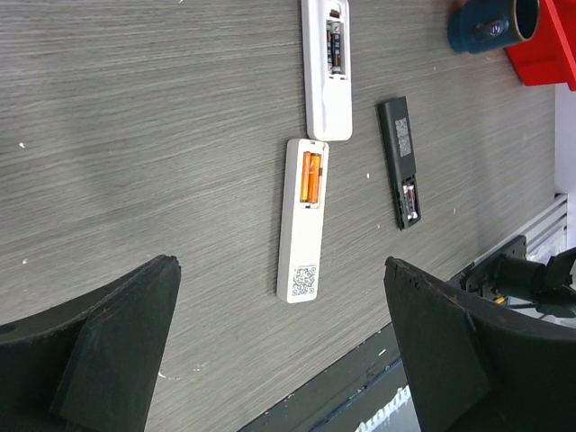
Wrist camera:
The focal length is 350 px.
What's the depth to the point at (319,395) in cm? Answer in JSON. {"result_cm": 38.6}
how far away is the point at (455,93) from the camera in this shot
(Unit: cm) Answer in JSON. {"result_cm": 46.7}
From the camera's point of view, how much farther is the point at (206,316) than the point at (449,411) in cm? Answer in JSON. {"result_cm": 20.7}
